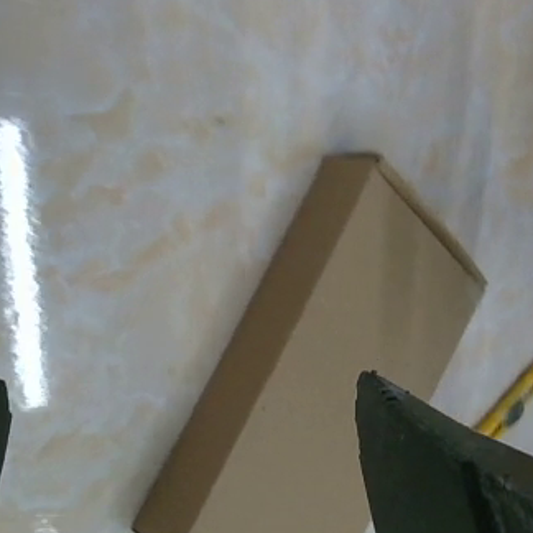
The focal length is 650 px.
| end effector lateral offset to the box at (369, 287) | right: 89 mm |
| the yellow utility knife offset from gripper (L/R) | right: 252 mm |
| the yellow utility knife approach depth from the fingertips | 177 mm |
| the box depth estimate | 301 mm |
